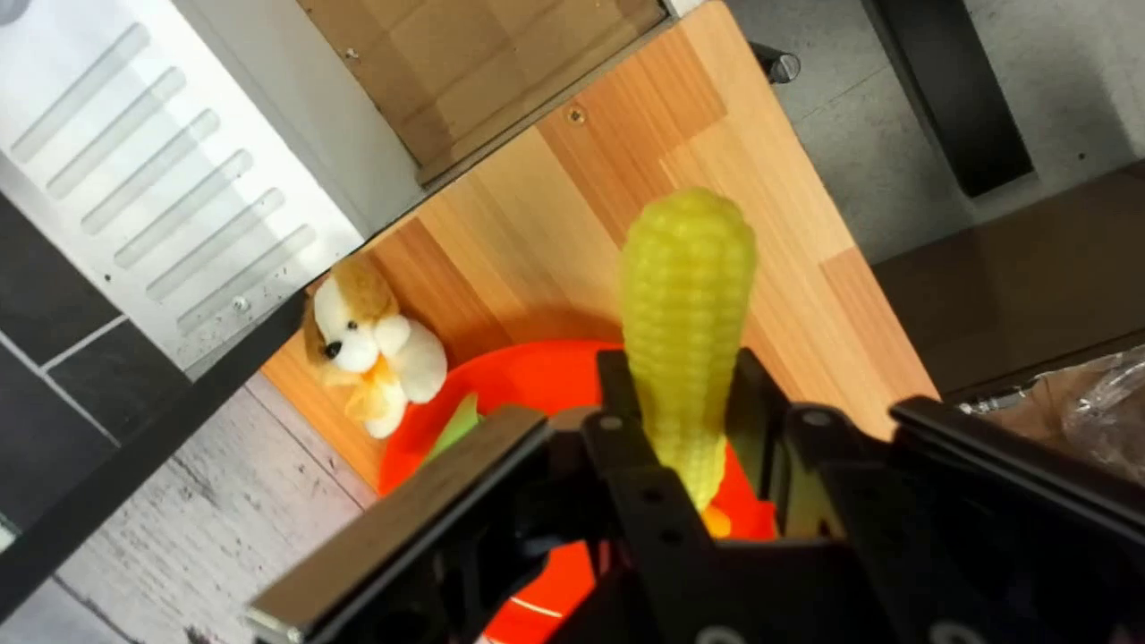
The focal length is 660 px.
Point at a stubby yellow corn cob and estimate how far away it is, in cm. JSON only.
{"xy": [689, 285], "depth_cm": 13.9}
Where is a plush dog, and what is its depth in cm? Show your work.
Pixel: (358, 345)
Edge pixels: (316, 287), (416, 403)
Apparent size = sqrt((416 - 316)^2 + (403 - 287)^2) = 153 px
Physical size: about 6.1 cm
Depth = focal length * physical size / apparent size = 660 * 6.1 / 153 = 26.3 cm
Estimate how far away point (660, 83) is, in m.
0.23
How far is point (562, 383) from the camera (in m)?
0.28
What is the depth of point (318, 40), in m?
0.32
